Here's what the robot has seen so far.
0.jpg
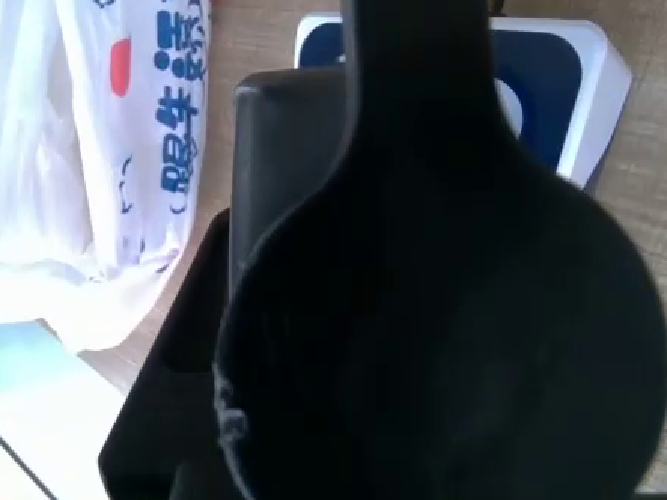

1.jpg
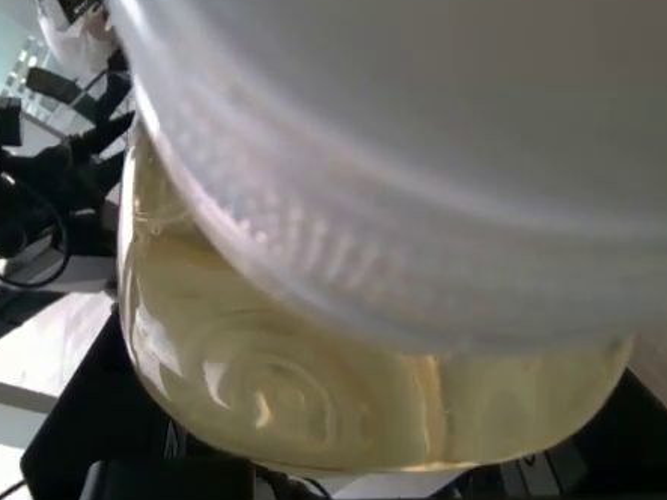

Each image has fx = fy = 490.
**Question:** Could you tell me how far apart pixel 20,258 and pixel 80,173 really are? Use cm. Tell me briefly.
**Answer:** Looks like 10.3cm.

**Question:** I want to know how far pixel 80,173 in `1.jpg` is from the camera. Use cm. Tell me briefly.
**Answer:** I'd estimate 45.8cm.

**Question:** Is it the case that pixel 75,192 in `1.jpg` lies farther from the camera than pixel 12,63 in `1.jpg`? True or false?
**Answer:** false

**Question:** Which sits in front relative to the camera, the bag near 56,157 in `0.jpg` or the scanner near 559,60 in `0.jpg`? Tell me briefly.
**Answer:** The scanner.

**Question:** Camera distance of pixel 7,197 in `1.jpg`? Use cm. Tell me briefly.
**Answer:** About 43.4cm from the camera.

